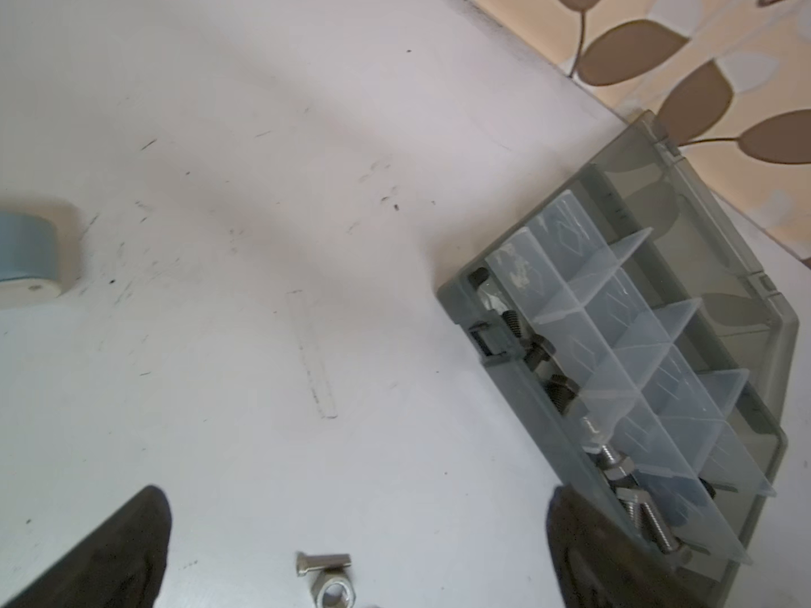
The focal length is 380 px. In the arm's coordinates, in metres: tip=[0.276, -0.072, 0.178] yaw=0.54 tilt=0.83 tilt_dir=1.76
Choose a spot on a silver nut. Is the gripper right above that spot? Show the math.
Silver nut: at (333, 590)
Spot straight below the gripper: (263, 455)
Offset right in the picture ≈ 0.048 m
Offset up in the picture ≈ -0.075 m
Picture right, in the arm's axes = (cos(yaw), sin(yaw)) = (cos(0.54), sin(0.54)) = (0.858, 0.514)
Picture up, in the arm's axes = (-sin(yaw), cos(yaw)) = (-0.514, 0.858)
Move = offset right × picture right + offset up × picture up = 0.048 × (0.858, 0.514) + (-0.075) × (-0.514, 0.858) = (0.080, -0.040) m
Goal = tip + move = (0.276, -0.072) + (0.080, -0.040) = (0.356, -0.112) m
Distance to move = √(0.080² + (-0.040)²) = 0.089 m
Lined up (within 0.02 m)? 0.089 ≥ 0.02, so no
